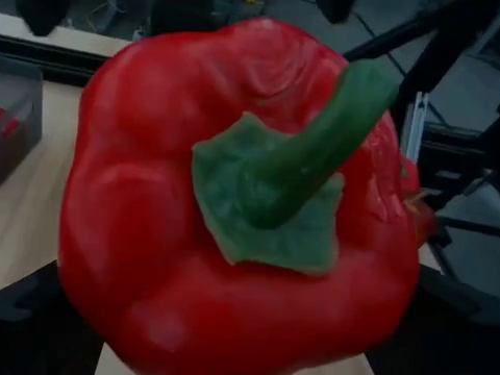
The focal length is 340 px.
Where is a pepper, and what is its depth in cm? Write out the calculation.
Location: (239, 259)
Edge pixels: (60, 224), (400, 179)
Span in the image = √((400 - 60)² + (224 - 179)²) = 343 px
Real span ≈ 6.8 cm
Distance from the camera = focal length × real span / span in the image = 340 × 6.8 / 343 = 6.7 cm
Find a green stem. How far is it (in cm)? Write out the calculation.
Location: (283, 176)
Edge pixels: (243, 213), (386, 77)
Span in the image = √((386 - 243)² + (213 - 77)²) = 197 px
Real span ≈ 3.3 cm
Distance from the camera = focal length × real span / span in the image = 340 × 3.3 / 197 = 5.7 cm
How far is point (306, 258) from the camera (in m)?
0.06
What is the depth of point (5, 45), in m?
0.52
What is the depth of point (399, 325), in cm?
7.4
